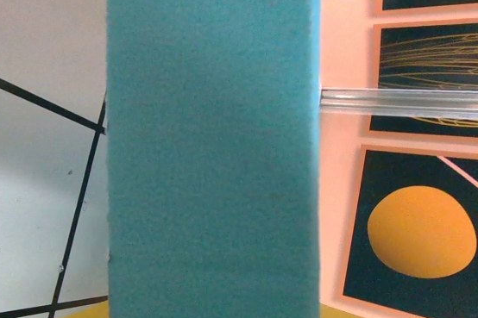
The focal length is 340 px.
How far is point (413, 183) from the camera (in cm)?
67.8
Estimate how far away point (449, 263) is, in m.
0.63
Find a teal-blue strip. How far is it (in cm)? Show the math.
Position in the image: (214, 47)
Edges: (109, 176), (317, 176)
Size in pixels = 317 - 109 = 208 px
True size ≈ 3.2 cm
Distance = focal length · true size / size in pixels = 340 · 3.2 / 208 = 5.2 cm
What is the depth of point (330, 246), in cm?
71.3
